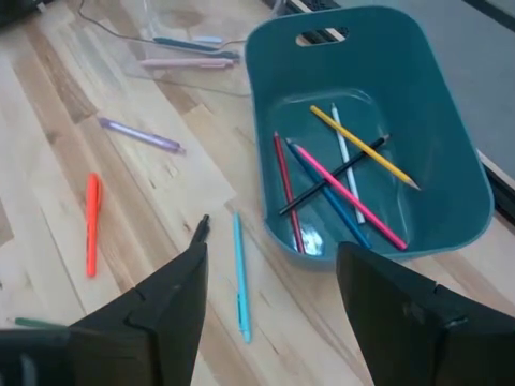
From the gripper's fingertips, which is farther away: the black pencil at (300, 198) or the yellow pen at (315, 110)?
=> yellow pen
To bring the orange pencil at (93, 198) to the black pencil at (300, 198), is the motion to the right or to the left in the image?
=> right
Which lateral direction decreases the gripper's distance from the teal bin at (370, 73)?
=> right
